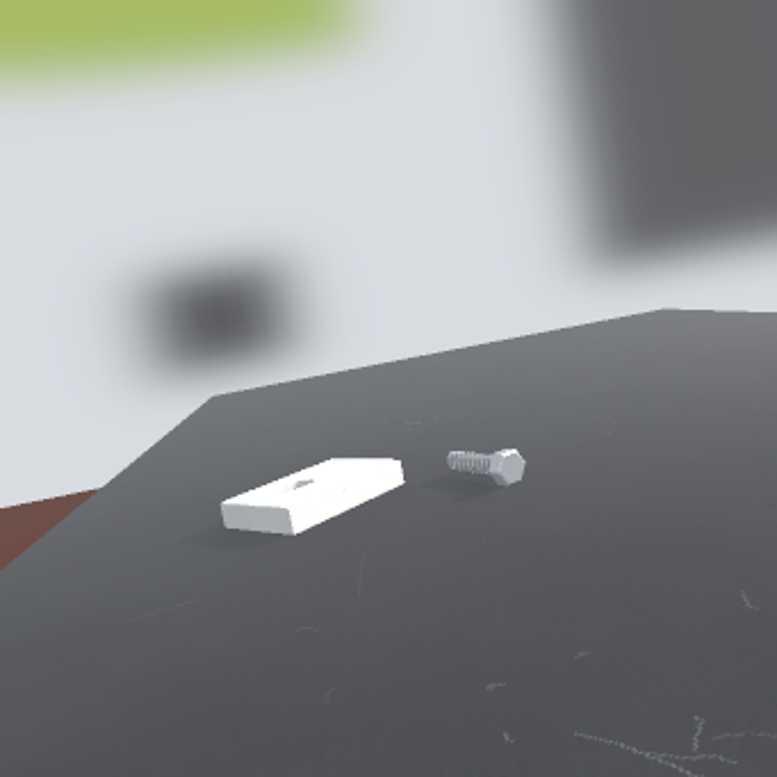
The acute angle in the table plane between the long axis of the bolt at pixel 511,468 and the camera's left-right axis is 58 deg.
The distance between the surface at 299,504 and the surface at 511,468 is 0.081 m.
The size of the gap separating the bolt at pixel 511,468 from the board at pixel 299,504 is 0.020 m.
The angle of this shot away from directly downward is 83 deg.
